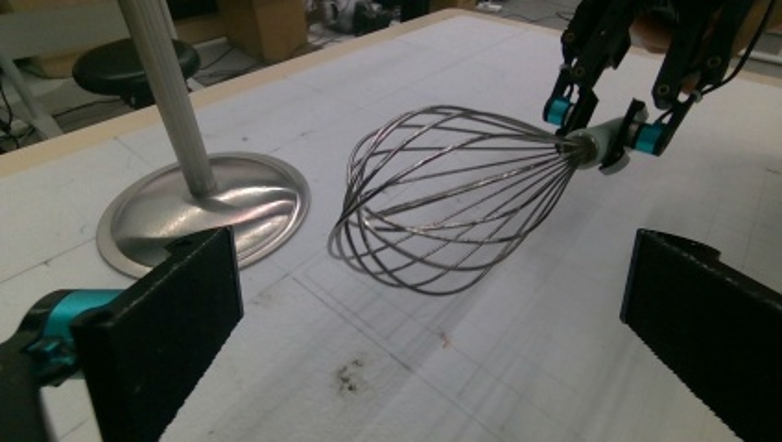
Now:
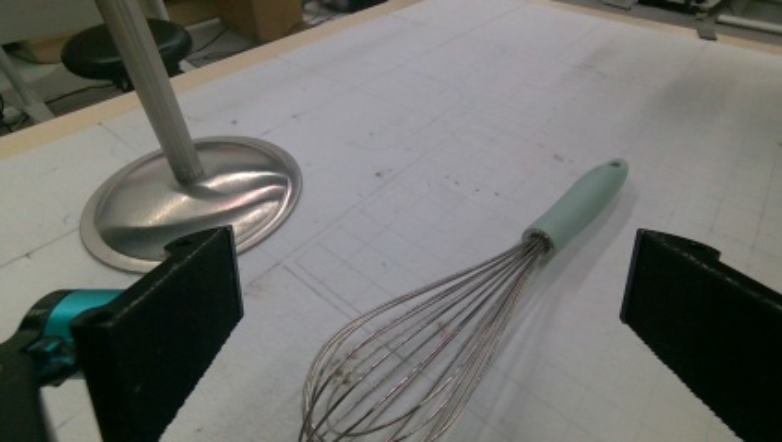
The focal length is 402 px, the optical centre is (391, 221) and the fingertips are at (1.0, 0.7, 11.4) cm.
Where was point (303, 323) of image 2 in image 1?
[311, 332]
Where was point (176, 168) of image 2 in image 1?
[190, 181]
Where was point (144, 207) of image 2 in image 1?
[159, 218]
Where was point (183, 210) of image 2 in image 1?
[197, 222]
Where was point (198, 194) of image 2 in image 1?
[211, 207]
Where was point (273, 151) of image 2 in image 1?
[283, 168]
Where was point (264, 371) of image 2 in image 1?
[274, 377]
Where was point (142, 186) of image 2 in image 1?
[157, 199]
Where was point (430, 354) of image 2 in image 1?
[434, 363]
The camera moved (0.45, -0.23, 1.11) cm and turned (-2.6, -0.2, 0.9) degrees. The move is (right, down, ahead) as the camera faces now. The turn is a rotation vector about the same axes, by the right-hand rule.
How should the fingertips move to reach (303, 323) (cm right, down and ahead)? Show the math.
Match in image 1: (311, 332)
Lens distortion: small
With the camera's turn undone = (311, 332) rotated by (2.6, 0.2, -0.9) degrees = (315, 314)
Disparity in x = 315 - 303 = 12 px
Pixels from centre = 315 - 391 = -76 px
Depth = (focal length * move right - pixels from centre * move ahead) / disparity = (402 * 0.45 - (-76) * 1.11) / 12 = (180.9 - (-84.36)) / 12 = 265.26 / 12 = 22.1 cm
Right of the camera = (x - centre x) * depth / focal length = (303 - 391) * 22.1 / 402 = -4.8 cm
Down from the camera = (y - centre y) * depth / focal length = (323 - 221) * 22.1 / 402 = 5.6 cm
Offset = (right, down, depth) - fingertips = (-4.8, 5.6, 22.1) - (1.0, 0.7, 11.4) = (-5.8, 4.9, 10.7) cm
Between the fingers? no
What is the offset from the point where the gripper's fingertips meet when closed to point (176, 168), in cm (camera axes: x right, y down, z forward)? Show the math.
Match in image 1: (190, 181)
Lens distortion: small, but the parallax is too slight for a reliable depth
Depth: about 26.7 cm
Right of the camera = (x - centre x) * depth / focal length = (176 - 391) * 26.7 / 402 = -14.3 cm
Down from the camera = (y - centre y) * depth / focal length = (168 - 221) * 26.7 / 402 = -3.5 cm
Offset = (right, down, depth) - fingertips = (-14.3, -3.5, 26.7) - (1.0, 0.7, 11.4) = (-15.3, -4.2, 15.3) cm
Between the fingers? no
